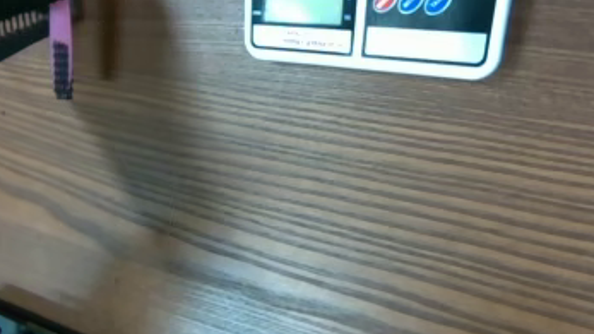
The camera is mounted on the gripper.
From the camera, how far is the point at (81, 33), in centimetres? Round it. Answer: 43 centimeters
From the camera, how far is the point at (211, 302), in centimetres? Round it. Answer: 41 centimeters
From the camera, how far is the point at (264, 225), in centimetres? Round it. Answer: 38 centimeters
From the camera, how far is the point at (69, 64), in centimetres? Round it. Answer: 41 centimeters
